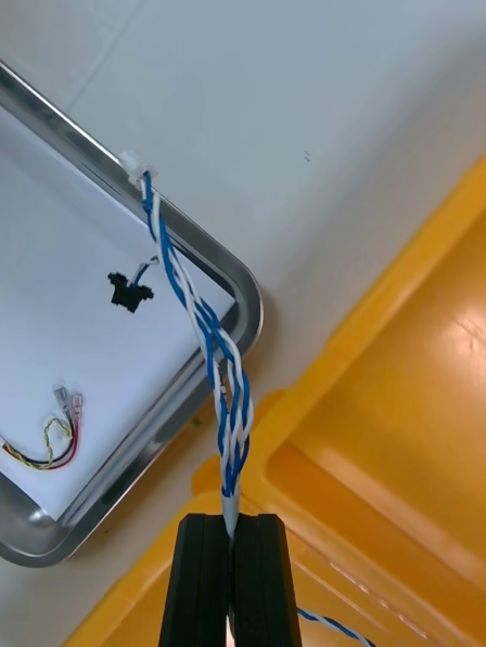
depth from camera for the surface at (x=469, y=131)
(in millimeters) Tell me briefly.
The surface at (x=469, y=131) has a depth from the camera of 264 mm.
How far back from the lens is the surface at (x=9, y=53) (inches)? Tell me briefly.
The camera is separated from the surface at (x=9, y=53) by 10.5 in.
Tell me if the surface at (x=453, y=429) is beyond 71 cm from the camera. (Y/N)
N
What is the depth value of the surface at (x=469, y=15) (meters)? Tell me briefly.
The z-distance from the camera to the surface at (x=469, y=15) is 0.253 m.
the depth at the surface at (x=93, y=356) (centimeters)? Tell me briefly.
The distance between the lens and the surface at (x=93, y=356) is 29.2 cm.
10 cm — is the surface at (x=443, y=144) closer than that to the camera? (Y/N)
N
